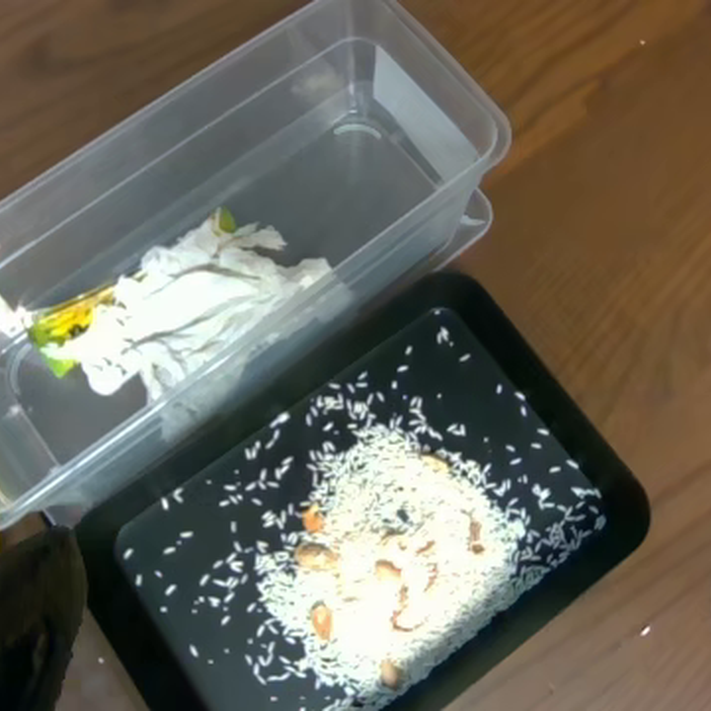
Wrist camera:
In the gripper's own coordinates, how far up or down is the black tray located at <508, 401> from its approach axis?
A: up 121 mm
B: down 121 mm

B

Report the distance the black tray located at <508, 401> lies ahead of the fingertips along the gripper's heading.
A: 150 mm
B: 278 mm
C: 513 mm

B

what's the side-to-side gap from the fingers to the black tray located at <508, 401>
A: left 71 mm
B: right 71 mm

B

